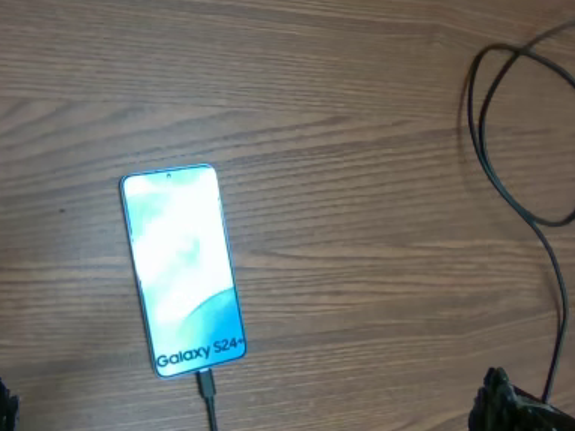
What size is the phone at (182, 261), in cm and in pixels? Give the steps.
Physical size ≈ 15.6 cm
Opposite edges: (166, 170), (201, 368)
Apparent size = sqrt((201 - 166)^2 + (368 - 170)^2) = 201 px
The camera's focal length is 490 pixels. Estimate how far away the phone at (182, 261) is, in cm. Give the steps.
Distance = focal length * physical size / apparent size = 490 * 15.6 / 201 = 38.0 cm
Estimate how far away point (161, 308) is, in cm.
37.2
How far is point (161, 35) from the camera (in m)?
0.396
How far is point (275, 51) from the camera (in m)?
0.431
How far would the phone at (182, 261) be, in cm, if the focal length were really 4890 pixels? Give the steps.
Distance = focal length * physical size / apparent size = 4890 * 15.6 / 201 = 379.5 cm
